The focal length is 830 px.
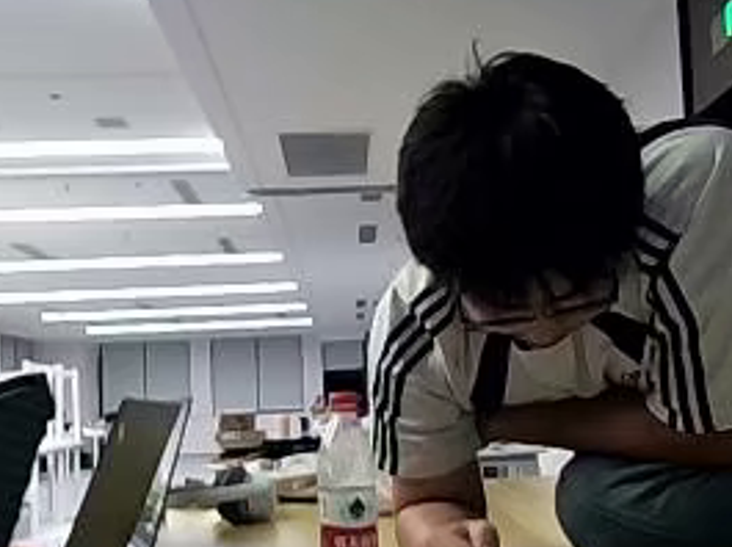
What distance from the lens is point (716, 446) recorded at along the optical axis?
85.8 centimetres

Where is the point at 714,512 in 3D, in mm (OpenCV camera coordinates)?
(369, 253, 842)

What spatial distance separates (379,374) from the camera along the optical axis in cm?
101.0

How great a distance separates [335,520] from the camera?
842 mm

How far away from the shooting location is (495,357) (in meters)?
0.932

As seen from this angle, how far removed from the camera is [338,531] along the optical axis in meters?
0.841

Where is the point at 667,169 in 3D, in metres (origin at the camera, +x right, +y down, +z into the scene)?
(0.287, -0.098, 0.790)

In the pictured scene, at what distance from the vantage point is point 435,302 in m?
0.930

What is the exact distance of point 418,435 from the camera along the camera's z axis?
98.0 cm

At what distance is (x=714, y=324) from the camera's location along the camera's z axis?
791 mm

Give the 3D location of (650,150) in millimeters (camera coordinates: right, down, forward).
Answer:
(279, -119, 815)

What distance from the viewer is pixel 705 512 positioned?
84.3cm
